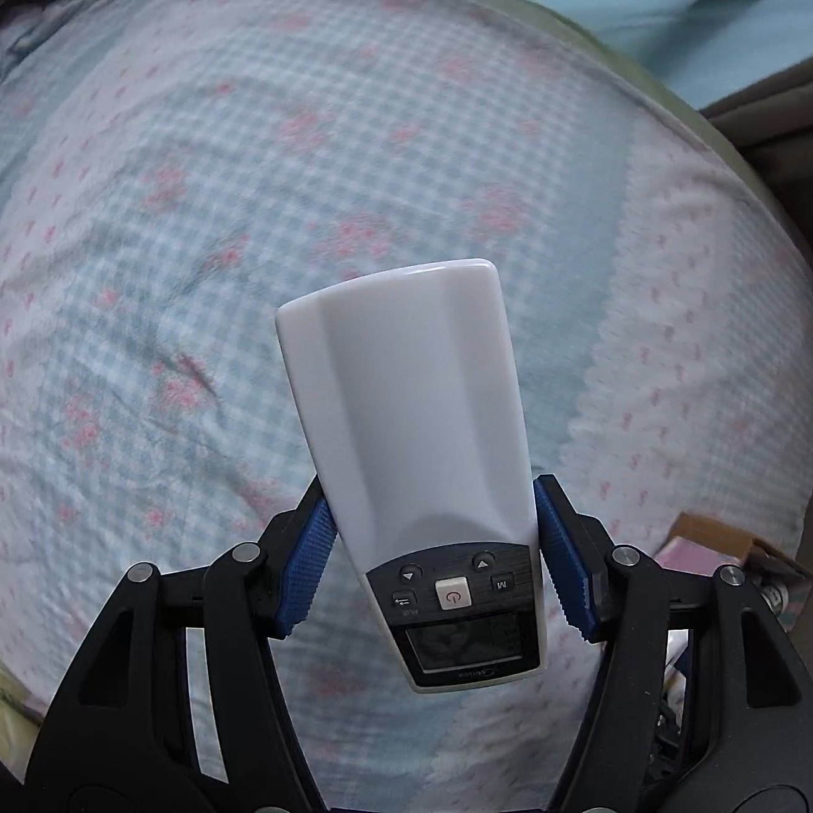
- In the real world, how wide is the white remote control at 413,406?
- ~0.053 m
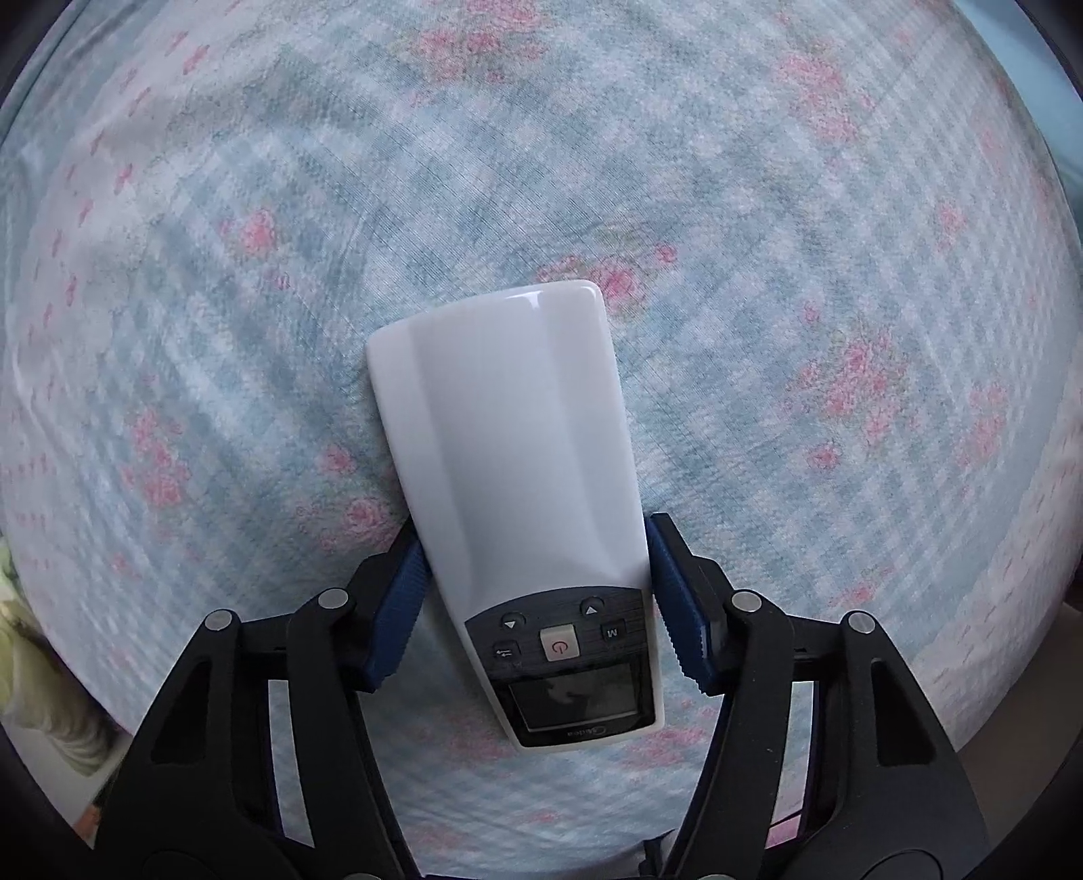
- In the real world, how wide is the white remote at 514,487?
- ~0.048 m
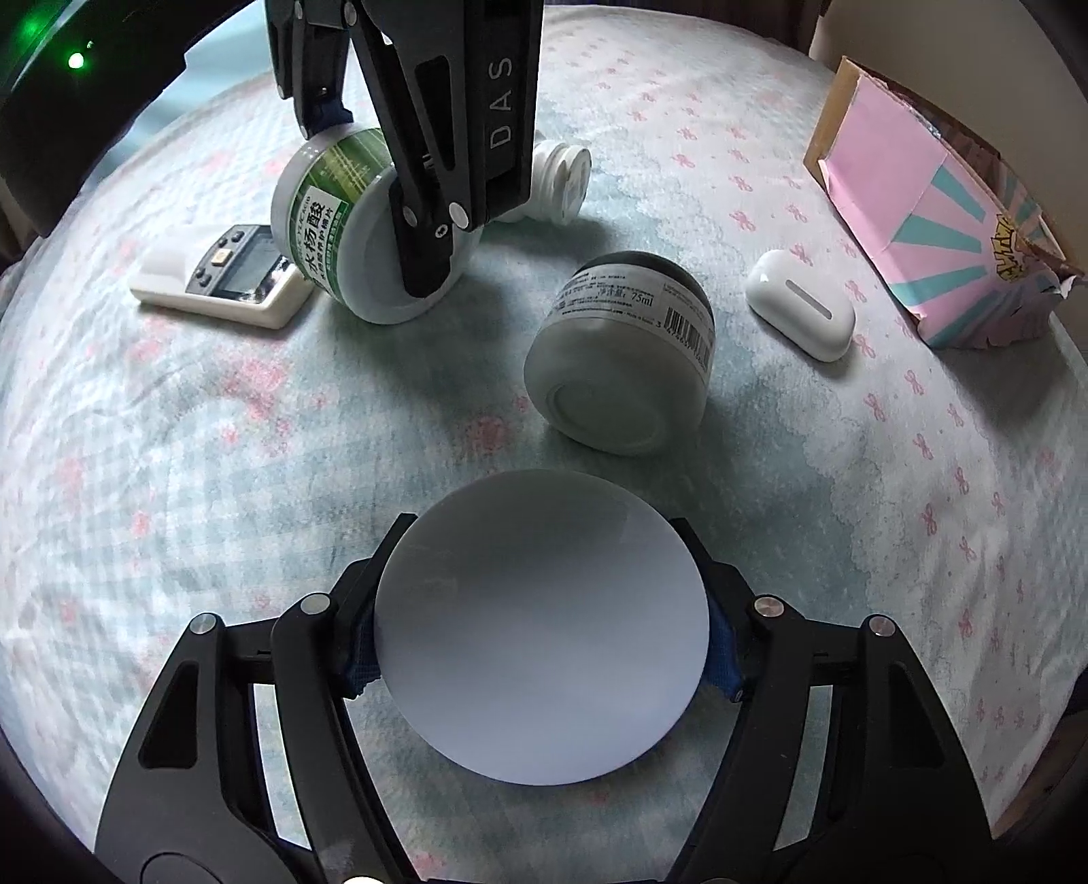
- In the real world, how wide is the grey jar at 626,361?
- ~0.049 m
